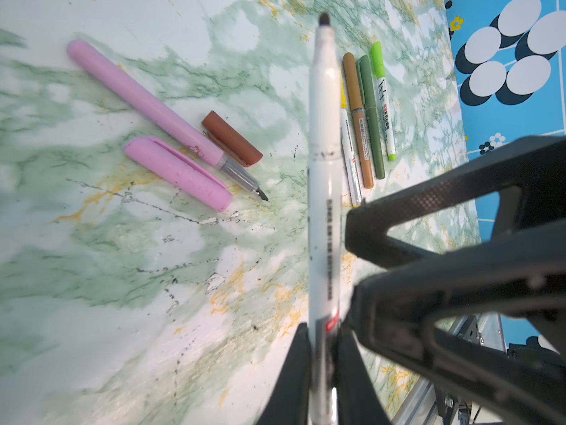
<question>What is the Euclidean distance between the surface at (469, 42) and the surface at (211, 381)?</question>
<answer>803 mm</answer>
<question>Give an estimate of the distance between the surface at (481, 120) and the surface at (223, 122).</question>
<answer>669 mm</answer>
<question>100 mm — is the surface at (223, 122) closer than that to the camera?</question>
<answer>no</answer>
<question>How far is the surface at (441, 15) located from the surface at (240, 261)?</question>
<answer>676 mm</answer>
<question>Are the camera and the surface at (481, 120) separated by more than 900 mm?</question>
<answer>no</answer>
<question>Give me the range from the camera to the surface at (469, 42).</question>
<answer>523 mm</answer>
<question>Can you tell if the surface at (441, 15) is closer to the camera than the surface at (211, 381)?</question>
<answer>no</answer>
